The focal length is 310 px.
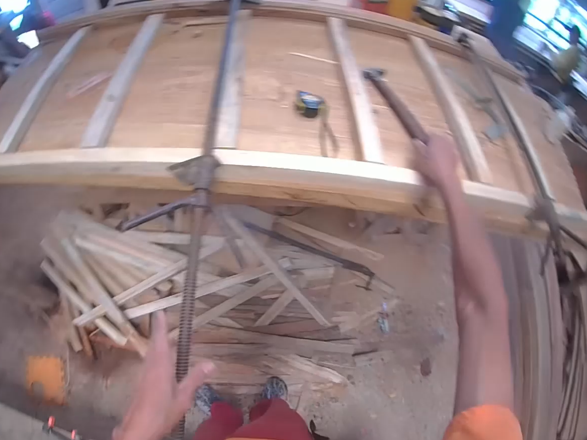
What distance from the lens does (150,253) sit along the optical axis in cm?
136.7

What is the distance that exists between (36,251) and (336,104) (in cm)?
189.1

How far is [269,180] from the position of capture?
1.841 feet

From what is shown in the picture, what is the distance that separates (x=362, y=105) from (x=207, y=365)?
1.966 feet

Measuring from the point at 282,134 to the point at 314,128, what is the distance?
72mm

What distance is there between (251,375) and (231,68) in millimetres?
1303

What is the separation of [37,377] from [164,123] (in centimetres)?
169.1

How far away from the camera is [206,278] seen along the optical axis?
4.786ft

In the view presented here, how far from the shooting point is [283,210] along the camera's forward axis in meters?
1.740

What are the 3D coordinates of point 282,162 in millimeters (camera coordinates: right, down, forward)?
(-19, -103, 548)

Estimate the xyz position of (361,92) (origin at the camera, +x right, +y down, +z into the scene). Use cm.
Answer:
(16.6, -29.7, 67.3)

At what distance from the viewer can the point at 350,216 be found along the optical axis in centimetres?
187.0

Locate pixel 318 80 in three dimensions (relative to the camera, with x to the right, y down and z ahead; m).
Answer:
(0.073, -0.357, 0.740)

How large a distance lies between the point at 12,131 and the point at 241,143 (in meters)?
0.617

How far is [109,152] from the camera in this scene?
0.497 meters

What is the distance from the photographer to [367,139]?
0.613 m

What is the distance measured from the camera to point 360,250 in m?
1.615

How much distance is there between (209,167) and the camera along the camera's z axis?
1.656ft
